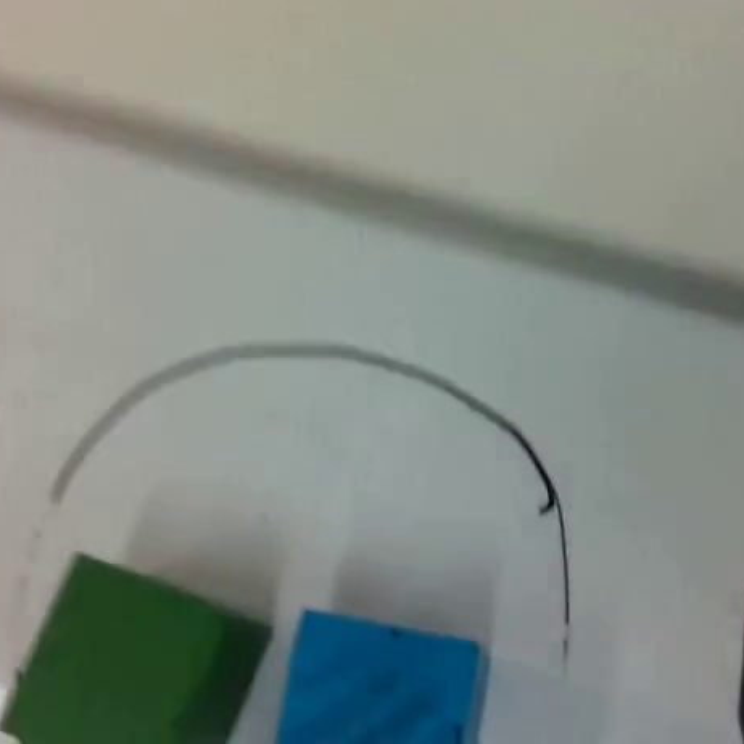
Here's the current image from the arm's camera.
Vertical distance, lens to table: 12 inches.
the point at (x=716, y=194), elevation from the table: 0 inches.
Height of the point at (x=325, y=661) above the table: 2 inches.
